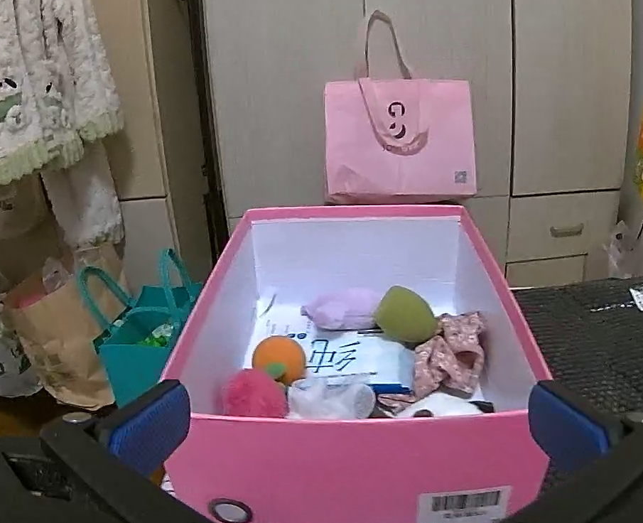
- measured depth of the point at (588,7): 1.075 metres.
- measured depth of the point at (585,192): 1.280 metres.
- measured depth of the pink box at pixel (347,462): 0.243 metres.
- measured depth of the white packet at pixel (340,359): 0.423 metres.
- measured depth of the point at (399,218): 0.487 metres.
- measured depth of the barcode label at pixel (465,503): 0.254 metres.
